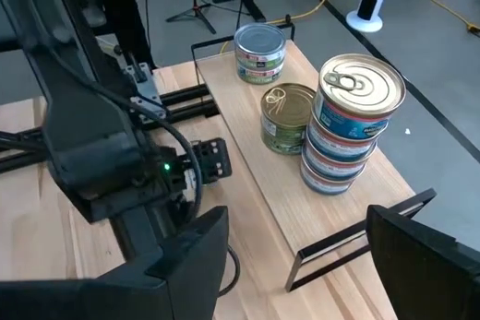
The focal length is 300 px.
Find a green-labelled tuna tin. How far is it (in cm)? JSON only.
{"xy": [287, 100], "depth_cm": 42.0}
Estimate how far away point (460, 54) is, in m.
2.38
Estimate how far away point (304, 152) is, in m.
0.39
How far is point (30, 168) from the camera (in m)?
0.57
